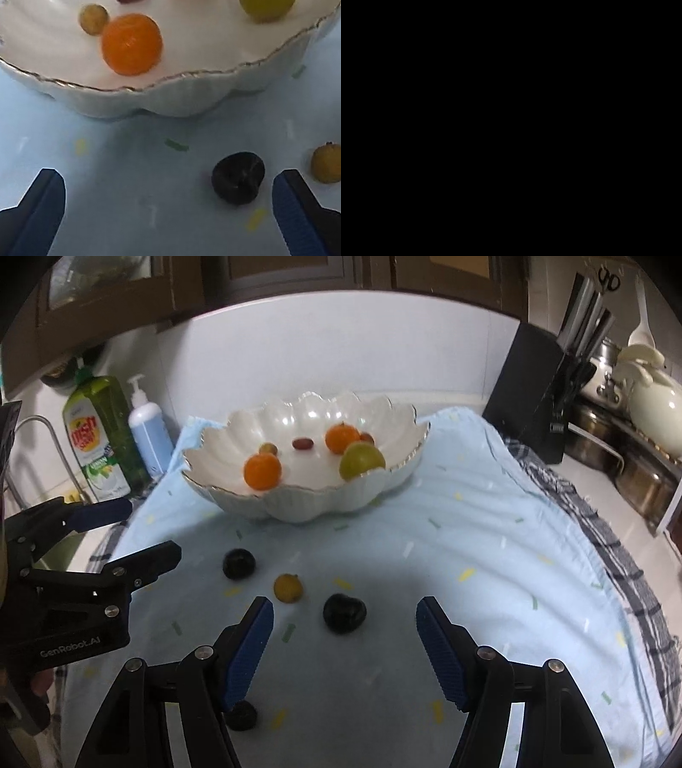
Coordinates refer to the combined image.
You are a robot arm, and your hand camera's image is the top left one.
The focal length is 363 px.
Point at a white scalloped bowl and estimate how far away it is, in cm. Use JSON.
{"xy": [30, 10], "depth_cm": 29.8}
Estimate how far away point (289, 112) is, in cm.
22.3
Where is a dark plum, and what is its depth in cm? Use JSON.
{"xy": [238, 177], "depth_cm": 17.8}
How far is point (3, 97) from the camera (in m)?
0.279
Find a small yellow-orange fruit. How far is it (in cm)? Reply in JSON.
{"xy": [331, 162], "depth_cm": 17.7}
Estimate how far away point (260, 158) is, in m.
0.188
